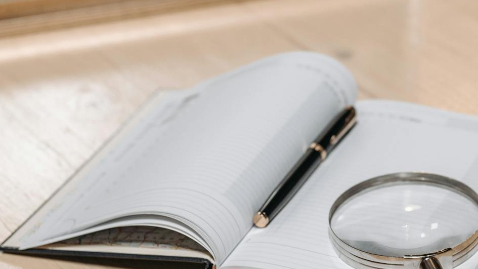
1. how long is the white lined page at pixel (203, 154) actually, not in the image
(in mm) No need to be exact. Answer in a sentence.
Taking its longest dimension, the white lined page at pixel (203, 154) measures about 211 millimeters.
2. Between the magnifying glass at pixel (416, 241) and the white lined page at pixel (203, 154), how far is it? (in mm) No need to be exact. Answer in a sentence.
The distance of the white lined page at pixel (203, 154) from the magnifying glass at pixel (416, 241) is about 134 millimeters.
